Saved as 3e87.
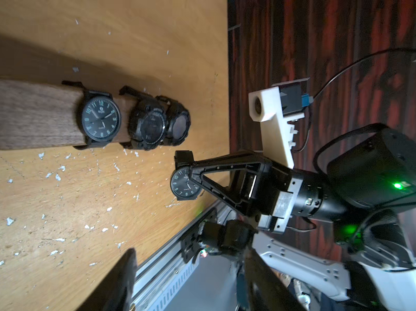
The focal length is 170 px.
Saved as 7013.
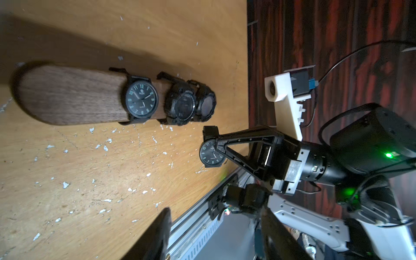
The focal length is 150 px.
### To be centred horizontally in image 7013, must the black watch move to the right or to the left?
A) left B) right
B)

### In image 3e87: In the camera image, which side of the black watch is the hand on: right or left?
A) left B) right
B)

